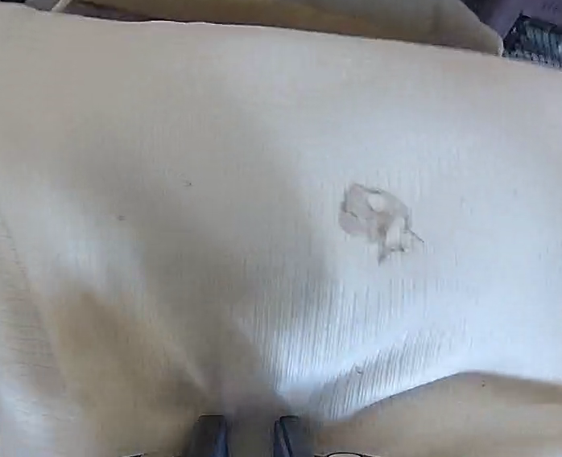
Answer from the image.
Measure the straight-line distance from the point at (475,216) to the point at (281,6). Report lengths in m. Reply in plain English.
Answer: The point at (475,216) and the point at (281,6) sit about 0.163 m from each other.
Measure the straight-line distance from the point at (493,455) to the point at (246,207). Report lengths in m. Reply in plain English.
Answer: The vector from the point at (493,455) to the point at (246,207) has a length of 0.087 m.
The point at (281,6) is it farther from camera than the point at (493,455)? (Y/N)
Answer: Y
